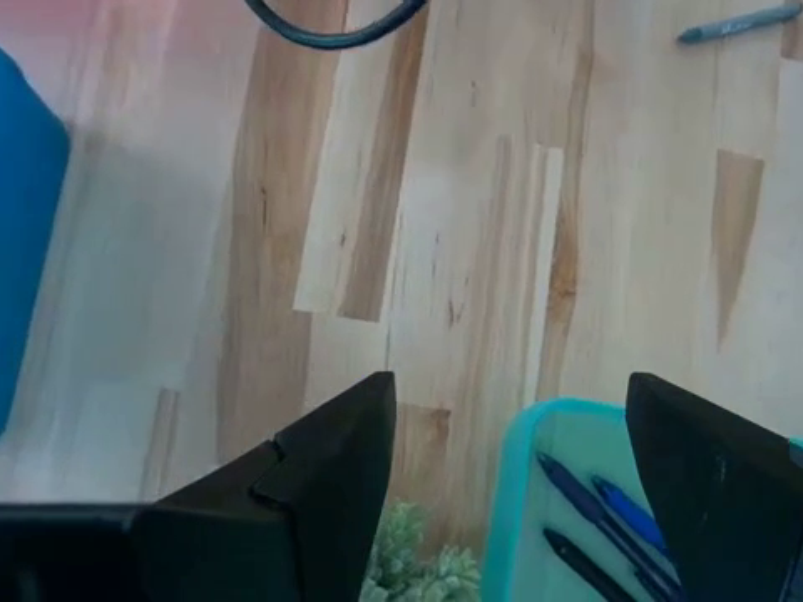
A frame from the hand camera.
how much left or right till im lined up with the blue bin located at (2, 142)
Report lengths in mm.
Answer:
Left: 200 mm.
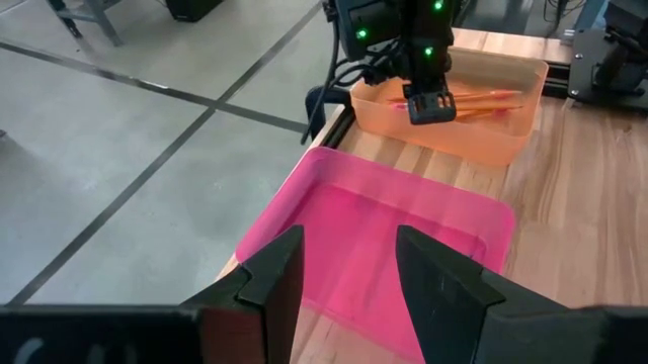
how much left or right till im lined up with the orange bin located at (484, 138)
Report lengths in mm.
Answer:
Right: 207 mm.
